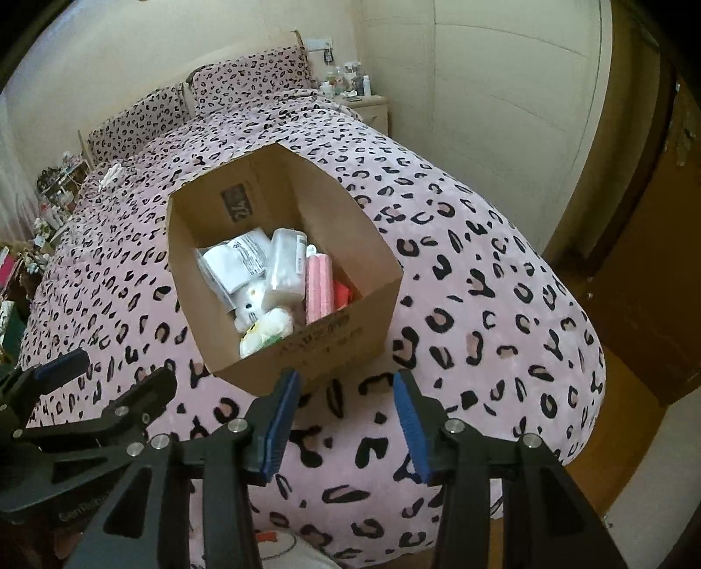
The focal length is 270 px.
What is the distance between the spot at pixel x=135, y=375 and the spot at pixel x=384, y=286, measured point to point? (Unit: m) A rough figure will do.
0.38 metres.

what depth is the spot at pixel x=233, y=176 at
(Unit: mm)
270 millimetres.

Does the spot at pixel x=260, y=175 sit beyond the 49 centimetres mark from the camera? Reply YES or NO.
NO.

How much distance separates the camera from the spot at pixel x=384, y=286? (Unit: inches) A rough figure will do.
7 inches.

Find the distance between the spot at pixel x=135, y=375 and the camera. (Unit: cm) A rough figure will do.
30 centimetres.

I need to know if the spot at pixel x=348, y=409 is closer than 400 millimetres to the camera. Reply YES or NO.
YES.

